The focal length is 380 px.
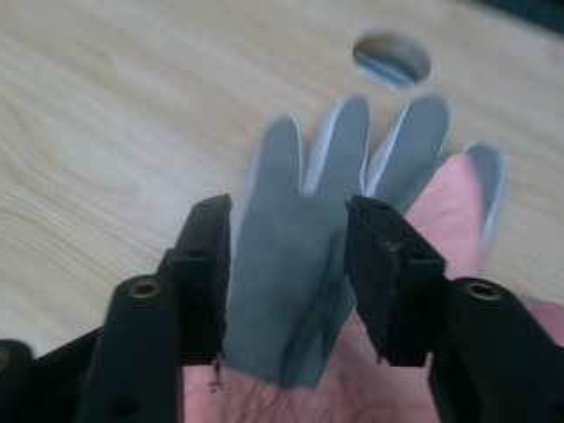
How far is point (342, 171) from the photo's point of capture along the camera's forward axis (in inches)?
6.68

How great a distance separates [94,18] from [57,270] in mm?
172

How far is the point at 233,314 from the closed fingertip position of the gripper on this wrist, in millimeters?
39

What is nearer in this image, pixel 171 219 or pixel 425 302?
pixel 425 302

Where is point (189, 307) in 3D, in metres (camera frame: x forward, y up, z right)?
(0.074, -0.019, -0.018)

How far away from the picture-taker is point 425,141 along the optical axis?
179mm

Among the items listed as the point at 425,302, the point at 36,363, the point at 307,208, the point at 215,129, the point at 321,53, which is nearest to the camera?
the point at 36,363

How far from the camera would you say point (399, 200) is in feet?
0.55

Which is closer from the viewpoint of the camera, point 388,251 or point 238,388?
point 388,251

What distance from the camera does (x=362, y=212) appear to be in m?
0.10

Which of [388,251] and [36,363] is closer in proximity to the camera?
[36,363]

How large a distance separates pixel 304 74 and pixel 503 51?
0.14 m

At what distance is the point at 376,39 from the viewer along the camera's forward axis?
0.843 feet

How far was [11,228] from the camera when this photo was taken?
171 mm

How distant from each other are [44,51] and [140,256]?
152 mm

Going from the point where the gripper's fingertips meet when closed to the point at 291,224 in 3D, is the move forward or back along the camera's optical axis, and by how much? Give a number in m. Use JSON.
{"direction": "forward", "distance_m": 0.037}

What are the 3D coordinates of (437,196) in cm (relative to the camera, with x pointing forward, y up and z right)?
(16.0, 0.6, 6.2)

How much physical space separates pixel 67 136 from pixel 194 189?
0.08 meters

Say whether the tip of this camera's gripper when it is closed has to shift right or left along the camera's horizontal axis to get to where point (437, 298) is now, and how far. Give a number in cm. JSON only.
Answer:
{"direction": "right", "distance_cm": 3.0}

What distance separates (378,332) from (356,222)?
0.03 metres

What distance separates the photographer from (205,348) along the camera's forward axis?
7.6cm

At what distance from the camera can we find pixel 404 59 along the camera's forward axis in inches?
9.87

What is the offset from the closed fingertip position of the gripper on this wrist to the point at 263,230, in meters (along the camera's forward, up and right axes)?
(0.038, -0.001, -0.007)

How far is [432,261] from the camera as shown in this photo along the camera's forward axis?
7.4 cm

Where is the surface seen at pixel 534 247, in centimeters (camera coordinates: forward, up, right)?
(19.8, -1.8, 12.4)

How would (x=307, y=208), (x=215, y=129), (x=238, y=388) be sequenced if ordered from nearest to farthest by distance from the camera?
(x=238, y=388) < (x=307, y=208) < (x=215, y=129)

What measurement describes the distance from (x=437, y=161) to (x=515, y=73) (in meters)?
0.13
